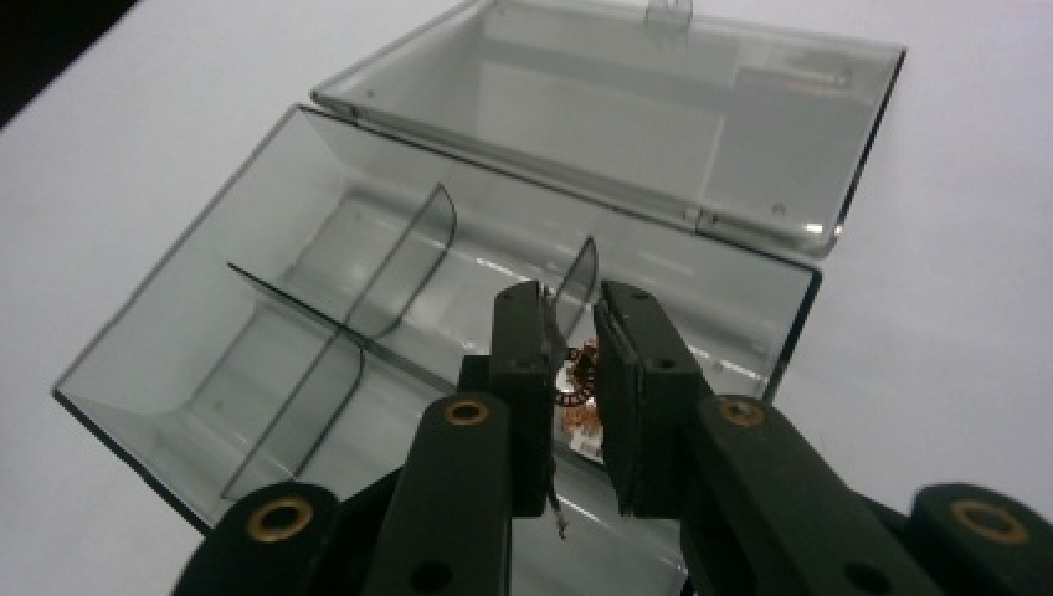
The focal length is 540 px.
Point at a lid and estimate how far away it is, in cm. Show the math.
Location: (696, 120)
Opposite edges: (382, 54), (866, 154)
Size in pixels = √((866 - 382)² + (154 - 54)²) = 494 px
Physical size ≈ 20.4 cm
Distance from the camera = focal length × physical size / size in pixels = 540 × 20.4 / 494 = 22.3 cm
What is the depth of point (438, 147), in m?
0.17
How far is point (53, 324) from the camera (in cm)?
24.3
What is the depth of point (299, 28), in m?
0.31
